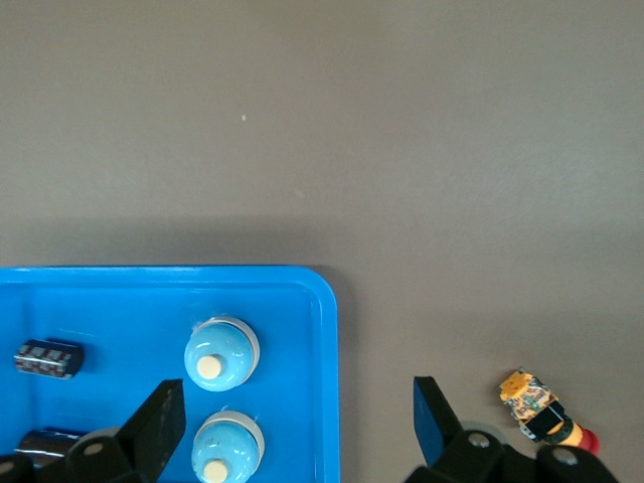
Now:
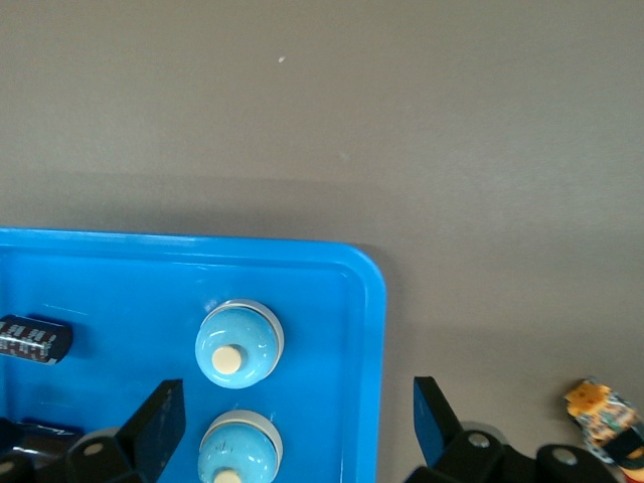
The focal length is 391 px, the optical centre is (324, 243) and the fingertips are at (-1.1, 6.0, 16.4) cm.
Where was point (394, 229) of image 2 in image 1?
[345, 252]
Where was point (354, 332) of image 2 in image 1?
[316, 339]
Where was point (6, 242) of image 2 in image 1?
[27, 279]
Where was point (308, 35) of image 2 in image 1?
[264, 97]
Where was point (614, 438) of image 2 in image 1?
[534, 417]
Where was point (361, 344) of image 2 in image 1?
[320, 349]
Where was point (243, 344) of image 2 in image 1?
[223, 354]
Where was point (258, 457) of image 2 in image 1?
[241, 450]
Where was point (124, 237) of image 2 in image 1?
[122, 270]
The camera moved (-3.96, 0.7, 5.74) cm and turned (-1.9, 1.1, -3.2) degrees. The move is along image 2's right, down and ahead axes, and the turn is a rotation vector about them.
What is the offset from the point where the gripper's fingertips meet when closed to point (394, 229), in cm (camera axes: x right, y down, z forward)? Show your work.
Match in image 1: (345, 252)
Lens distortion: small
Without the rotation = (345, 252) rotated by (1.9, -1.1, 3.2) degrees = (337, 240)
Disparity in x = 337 - 394 = -57 px
Pixels from centre = 337 - 324 = 13 px
Depth = (focal length × move right - pixels from centre × move ahead) / disparity = (391 × (-3.96) - 13 × 5.74) / (-57) = (-1548.36 - 74.62) / (-57) = -1622.98 / (-57) = 28.5 cm
Right of the camera = (x - centre x) × depth / focal length = (394 - 324) × 28.5 / 391 = 5.1 cm
Down from the camera = (y - centre y) × depth / focal length = (229 - 243) × 28.5 / 391 = -1.0 cm
From the fingertips = (right, down, depth) - fingertips = (5.1, -1.0, 28.5) - (-1.1, 6.0, 16.4) = (6.2, -7.0, 12.1) cm
Between the fingers? no
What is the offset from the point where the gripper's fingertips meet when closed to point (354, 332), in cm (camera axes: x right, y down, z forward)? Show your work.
Match in image 1: (316, 339)
Lens distortion: small
Without the rotation = (316, 339) rotated by (1.9, -1.1, 3.2) degrees = (304, 325)
Disparity in x = 304 - 354 = -50 px
Pixels from centre = 304 - 324 = -20 px
Depth = (focal length × move right - pixels from centre × move ahead) / disparity = (391 × (-3.96) - (-20) × 5.74) / (-50) = (-1548.36 - (-114.8)) / (-50) = -1433.56 / (-50) = 28.7 cm
Right of the camera = (x - centre x) × depth / focal length = (354 - 324) × 28.7 / 391 = 2.2 cm
Down from the camera = (y - centre y) × depth / focal length = (332 - 243) × 28.7 / 391 = 6.5 cm
From the fingertips = (right, down, depth) - fingertips = (2.2, 6.5, 28.7) - (-1.1, 6.0, 16.4) = (3.3, 0.5, 12.3) cm
Between the fingers? no
